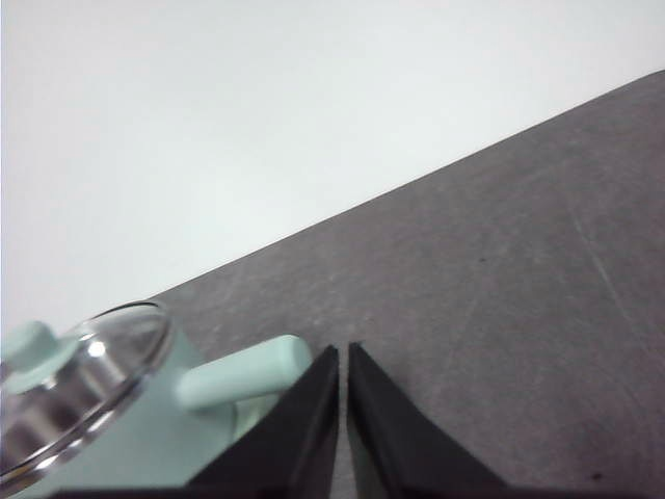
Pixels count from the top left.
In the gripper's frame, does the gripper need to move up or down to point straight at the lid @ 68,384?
down
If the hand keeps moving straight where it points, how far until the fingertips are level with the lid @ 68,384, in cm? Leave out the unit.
14.1
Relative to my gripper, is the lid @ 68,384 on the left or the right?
left
